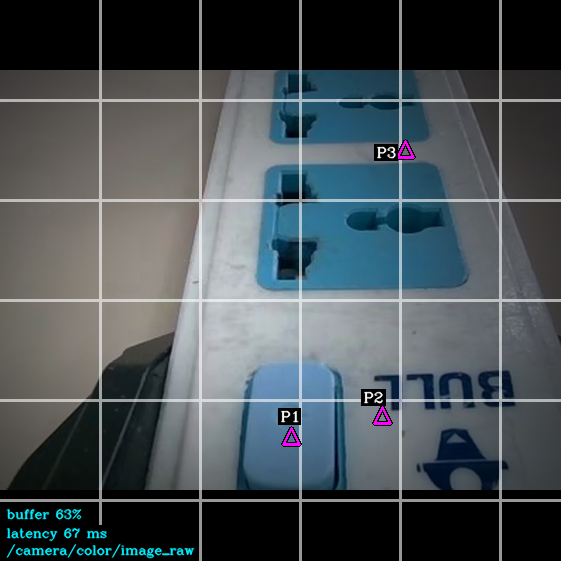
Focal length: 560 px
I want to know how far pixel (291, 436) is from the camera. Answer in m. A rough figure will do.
0.06m.
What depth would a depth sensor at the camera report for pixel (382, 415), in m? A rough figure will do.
0.07m.
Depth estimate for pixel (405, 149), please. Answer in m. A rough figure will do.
0.11m.
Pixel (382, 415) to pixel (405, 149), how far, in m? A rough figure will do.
0.06m.
